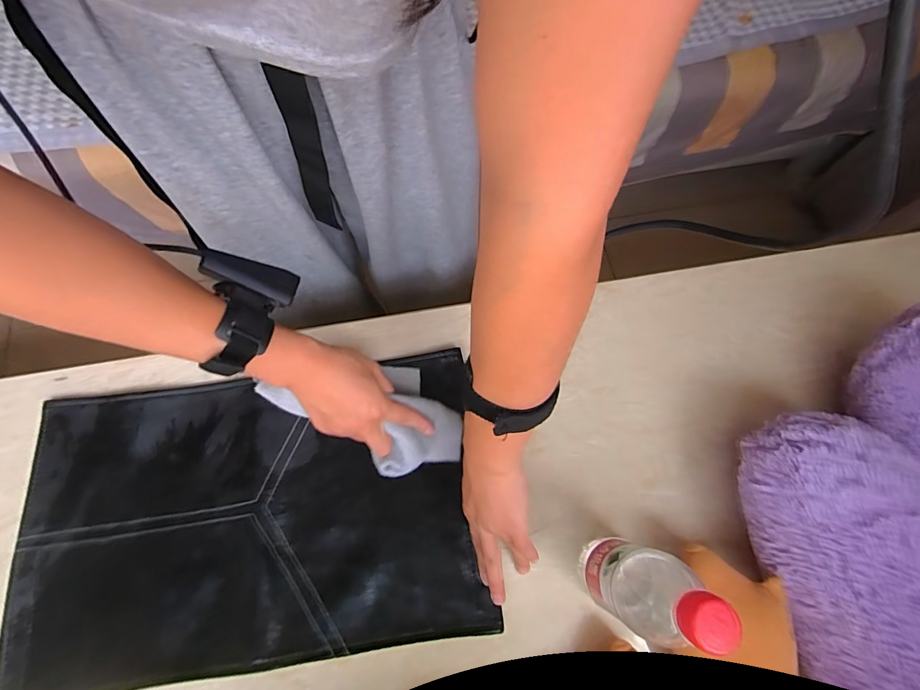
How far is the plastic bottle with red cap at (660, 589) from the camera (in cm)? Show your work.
Edge pixels: (588, 543), (729, 655)
Real size ≈ 13.7 cm
Size in the image = √((729 − 588)² + (655 − 543)²) = 180 px
Focal length ≈ 430 px
Depth = focal length × real size / size in the image = 430 × 13.7 / 180 = 32.7 cm
